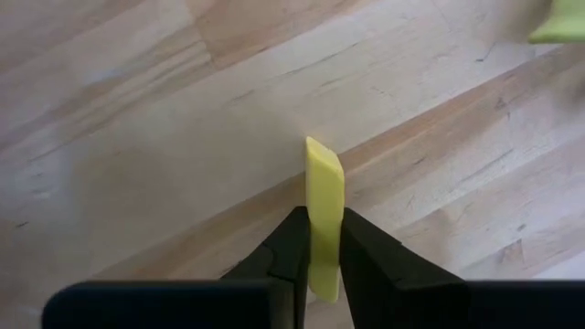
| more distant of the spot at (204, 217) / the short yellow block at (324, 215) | The spot at (204, 217). |
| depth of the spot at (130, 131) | 10 cm. |
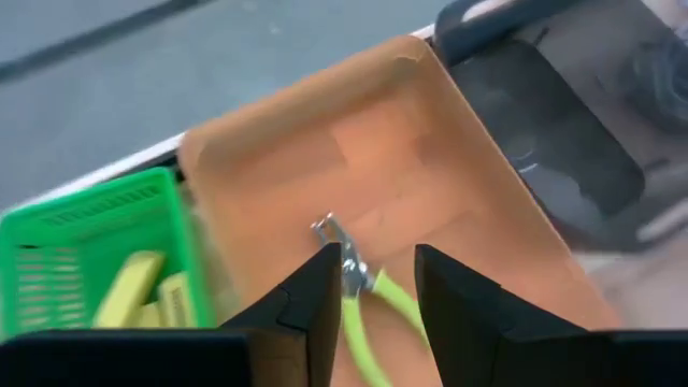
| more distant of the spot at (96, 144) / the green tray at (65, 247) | The spot at (96, 144). |
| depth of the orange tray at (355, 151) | 30 cm. |
